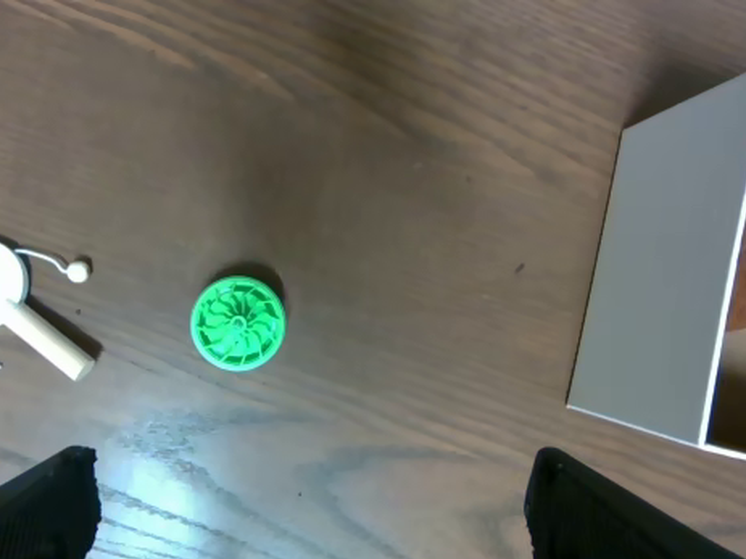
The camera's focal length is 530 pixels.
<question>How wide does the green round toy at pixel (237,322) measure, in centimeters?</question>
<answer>Probably around 5.2 cm.</answer>
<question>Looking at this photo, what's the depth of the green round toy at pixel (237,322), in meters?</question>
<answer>About 0.287 m.</answer>
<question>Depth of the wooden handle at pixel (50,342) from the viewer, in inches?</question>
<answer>The depth is 11.2 in.</answer>
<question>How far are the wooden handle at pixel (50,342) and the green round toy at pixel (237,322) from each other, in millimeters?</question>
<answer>Around 102 mm, point to point.</answer>
